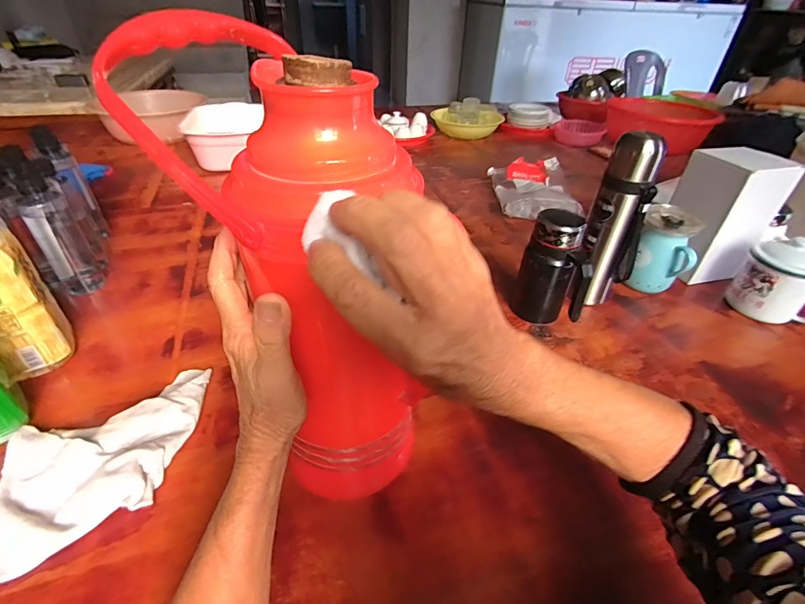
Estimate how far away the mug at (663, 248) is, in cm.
65.3
